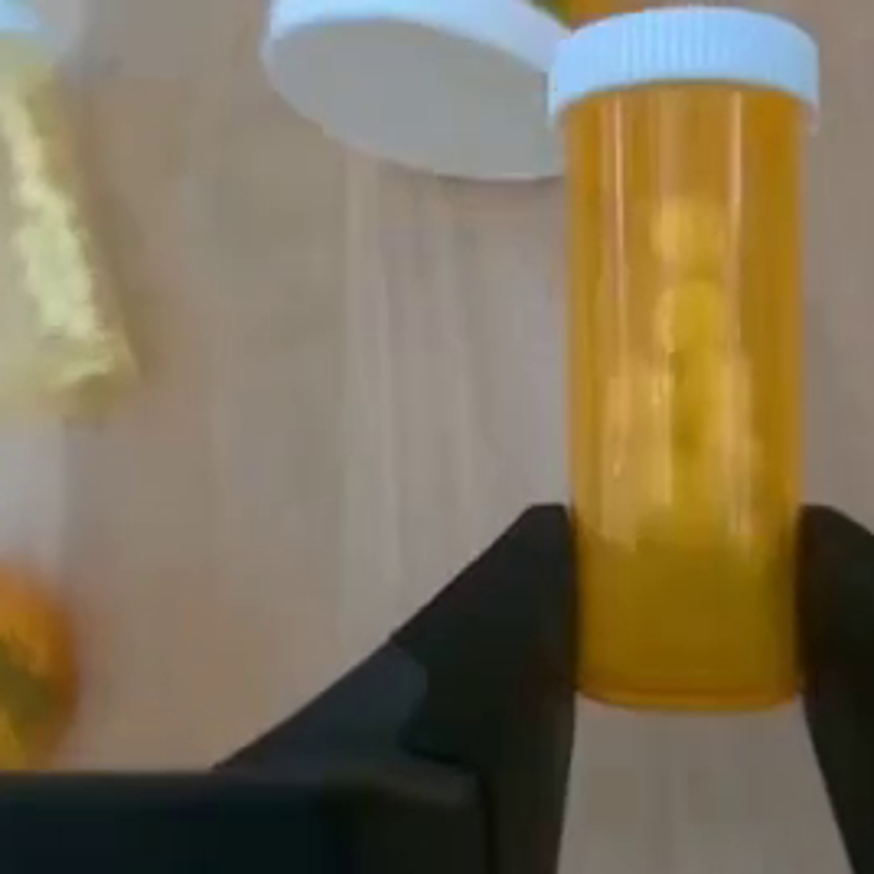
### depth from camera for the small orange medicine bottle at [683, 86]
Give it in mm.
About 93 mm.

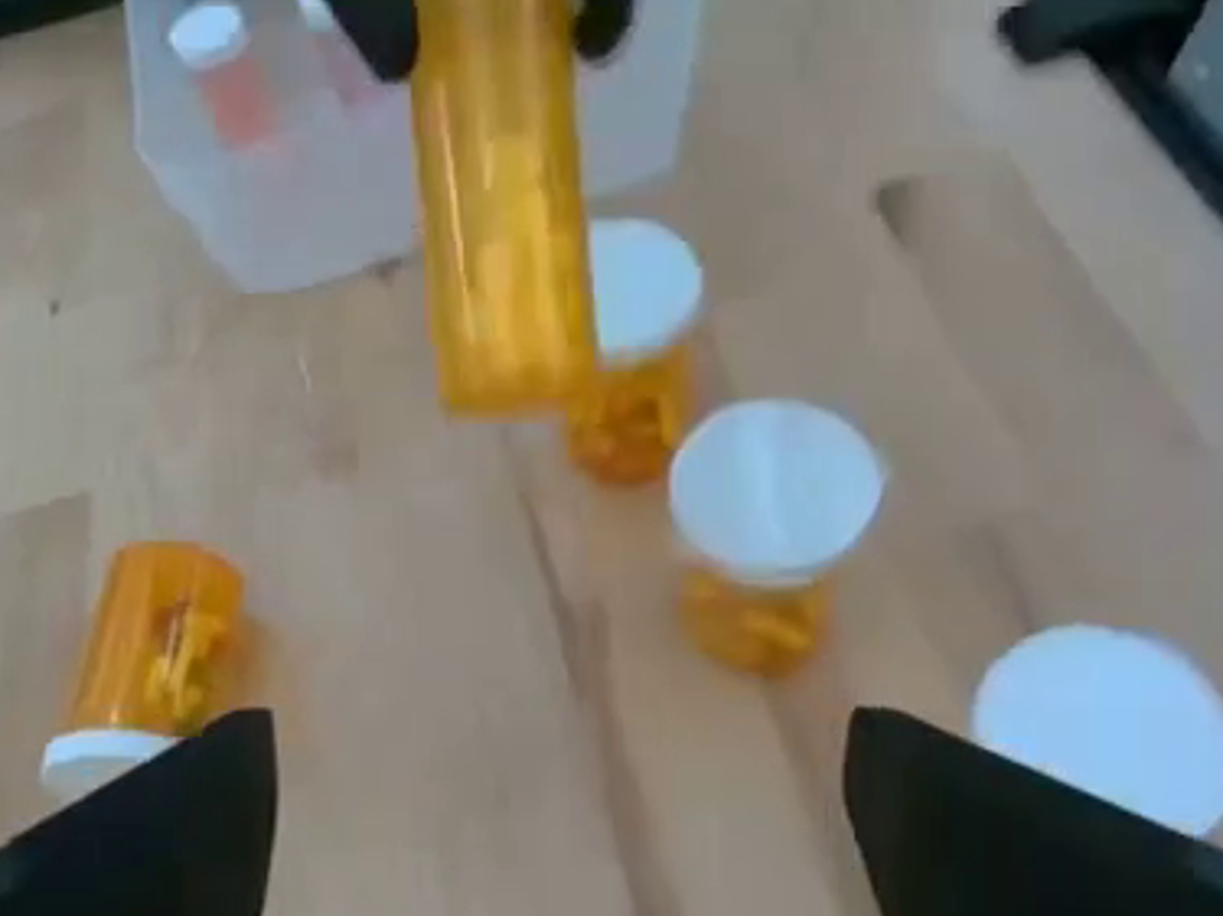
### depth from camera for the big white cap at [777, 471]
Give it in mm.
About 235 mm.

